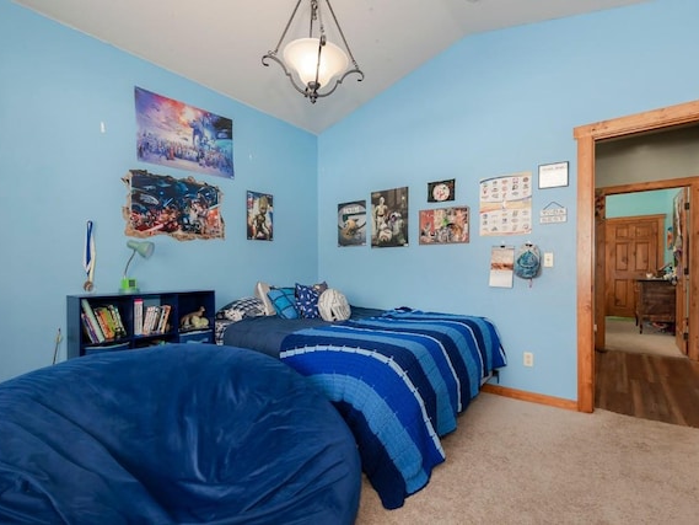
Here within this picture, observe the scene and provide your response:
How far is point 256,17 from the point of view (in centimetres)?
270

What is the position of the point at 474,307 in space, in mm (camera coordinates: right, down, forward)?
(1160, 421, 3186)

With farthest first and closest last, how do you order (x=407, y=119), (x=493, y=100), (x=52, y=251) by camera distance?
(x=407, y=119), (x=493, y=100), (x=52, y=251)

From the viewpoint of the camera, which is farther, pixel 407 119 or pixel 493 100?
pixel 407 119

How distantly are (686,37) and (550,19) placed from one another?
92 centimetres

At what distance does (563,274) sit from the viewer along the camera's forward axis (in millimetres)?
2765

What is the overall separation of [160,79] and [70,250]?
1614 millimetres

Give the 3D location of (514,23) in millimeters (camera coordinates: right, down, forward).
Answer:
(1408, -2035, 2939)

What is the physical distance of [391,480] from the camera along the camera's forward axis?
164 cm

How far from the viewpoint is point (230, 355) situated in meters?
1.57

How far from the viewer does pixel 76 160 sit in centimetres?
259

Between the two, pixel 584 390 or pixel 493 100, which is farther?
pixel 493 100

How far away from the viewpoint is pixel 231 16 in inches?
105

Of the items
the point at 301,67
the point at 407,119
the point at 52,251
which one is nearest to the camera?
the point at 301,67

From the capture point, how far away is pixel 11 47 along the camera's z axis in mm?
2318

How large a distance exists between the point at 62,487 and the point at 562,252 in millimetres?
3158

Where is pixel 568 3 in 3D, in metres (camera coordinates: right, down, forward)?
(1.66, -1.97, 2.60)

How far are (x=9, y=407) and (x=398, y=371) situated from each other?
1.49m

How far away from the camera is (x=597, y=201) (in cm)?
414

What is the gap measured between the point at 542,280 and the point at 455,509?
77.4 inches

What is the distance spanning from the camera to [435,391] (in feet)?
6.45

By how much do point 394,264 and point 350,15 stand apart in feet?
7.50
